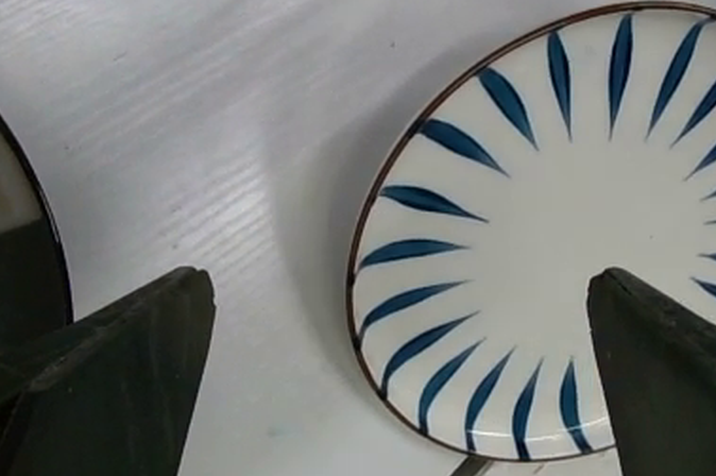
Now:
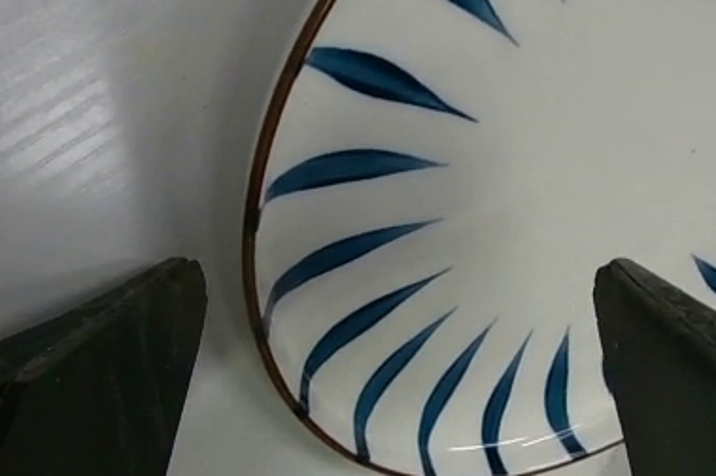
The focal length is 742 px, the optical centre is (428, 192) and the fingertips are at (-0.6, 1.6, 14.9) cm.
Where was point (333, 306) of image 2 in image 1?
[402, 332]
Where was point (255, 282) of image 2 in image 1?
[354, 315]
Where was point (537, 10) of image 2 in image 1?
[521, 157]
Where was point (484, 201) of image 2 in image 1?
[498, 269]
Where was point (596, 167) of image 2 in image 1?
[572, 249]
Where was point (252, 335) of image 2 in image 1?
[352, 346]
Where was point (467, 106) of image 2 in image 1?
[480, 213]
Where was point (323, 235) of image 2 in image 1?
[394, 289]
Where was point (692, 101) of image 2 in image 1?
[638, 204]
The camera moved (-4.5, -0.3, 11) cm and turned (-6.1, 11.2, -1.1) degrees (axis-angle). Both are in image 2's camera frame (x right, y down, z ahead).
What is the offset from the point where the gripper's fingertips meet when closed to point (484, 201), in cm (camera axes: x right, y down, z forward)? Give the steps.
Match in image 1: (498, 269)
Lens distortion: small
With the camera's turn undone = (498, 269) rotated by (6.1, -11.2, 1.1) degrees = (352, 189)
Disparity in x = 352 - 484 = -132 px
Pixels from centre = 352 - 428 = -76 px
Depth = (focal length * move right - pixels from centre * move ahead) / disparity = (742 * (-4.5) - (-76) * 11) / (-132) = (-3339 - (-836)) / (-132) = -2503 / (-132) = 19.0 cm
Right of the camera = (x - centre x) * depth / focal length = (484 - 428) * 19.0 / 742 = 1.4 cm
Down from the camera = (y - centre y) * depth / focal length = (201 - 192) * 19.0 / 742 = 0.2 cm
Offset = (right, down, depth) - fingertips = (1.4, 0.2, 19.0) - (-0.6, 1.6, 14.9) = (2.0, -1.4, 4.1) cm
Would closing now pinch that exact spot? no
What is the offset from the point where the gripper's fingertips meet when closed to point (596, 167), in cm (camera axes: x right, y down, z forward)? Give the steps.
Match in image 1: (572, 249)
Lens distortion: small
With the camera's turn undone = (572, 249) rotated by (6.1, -11.2, 1.1) degrees = (425, 171)
Disparity in x = 425 - 596 = -171 px
Pixels from centre = 425 - 428 = -3 px
Depth = (focal length * move right - pixels from centre * move ahead) / disparity = (742 * (-4.5) - (-3) * 11) / (-171) = (-3339 - (-33)) / (-171) = -3306 / (-171) = 19.3 cm
Right of the camera = (x - centre x) * depth / focal length = (596 - 428) * 19.3 / 742 = 4.4 cm
Down from the camera = (y - centre y) * depth / focal length = (167 - 192) * 19.3 / 742 = -0.7 cm
Offset = (right, down, depth) - fingertips = (4.4, -0.7, 19.3) - (-0.6, 1.6, 14.9) = (5.0, -2.3, 4.4) cm
Would closing now pinch that exact spot? no
